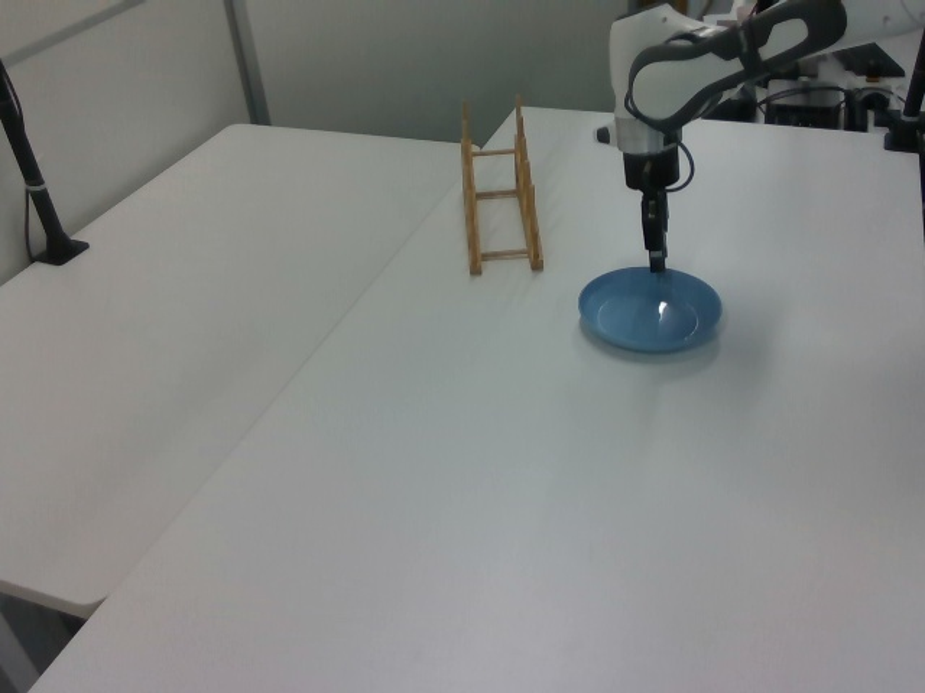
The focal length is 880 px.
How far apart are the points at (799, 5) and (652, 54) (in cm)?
17.3
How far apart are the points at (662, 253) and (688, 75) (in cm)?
30.9
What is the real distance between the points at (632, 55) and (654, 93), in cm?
12.2
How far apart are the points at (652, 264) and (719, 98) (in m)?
0.27
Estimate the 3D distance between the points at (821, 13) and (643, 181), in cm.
34.1
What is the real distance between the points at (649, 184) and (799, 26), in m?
0.32
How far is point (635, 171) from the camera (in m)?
1.22
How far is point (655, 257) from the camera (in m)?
1.26
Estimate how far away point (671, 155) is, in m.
1.20
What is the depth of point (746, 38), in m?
0.97
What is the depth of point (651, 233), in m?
1.22
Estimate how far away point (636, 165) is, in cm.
121.0
